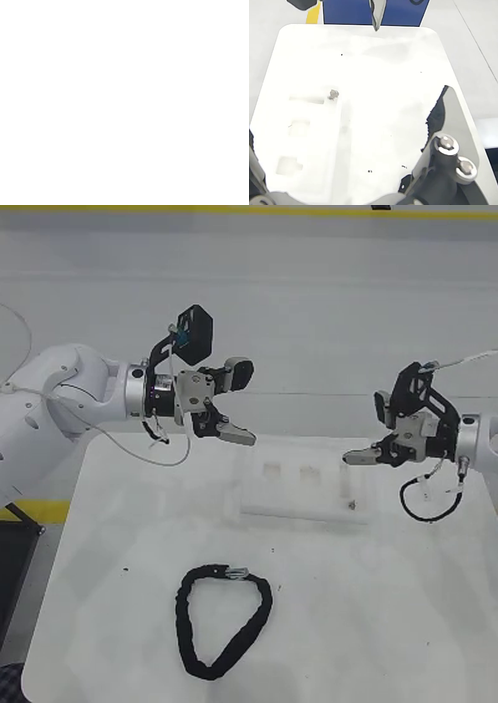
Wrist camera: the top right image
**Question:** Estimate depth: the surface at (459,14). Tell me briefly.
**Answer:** Close to 196.3 centimeters.

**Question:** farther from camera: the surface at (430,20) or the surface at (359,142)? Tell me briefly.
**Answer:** Probably the surface at (430,20).

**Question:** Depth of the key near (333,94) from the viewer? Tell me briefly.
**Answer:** 54.5 centimeters or so.

